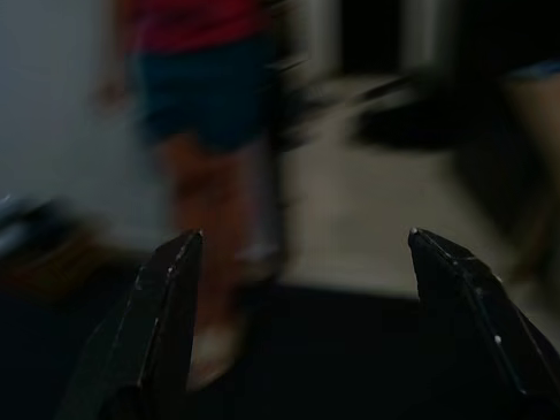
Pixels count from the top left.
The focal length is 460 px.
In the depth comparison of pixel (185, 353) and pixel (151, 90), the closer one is pixel (185, 353).
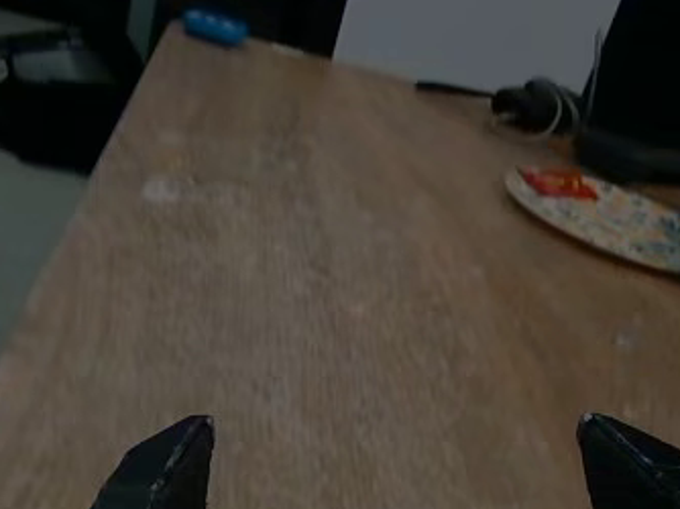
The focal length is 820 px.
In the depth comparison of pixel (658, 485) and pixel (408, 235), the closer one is pixel (658, 485).
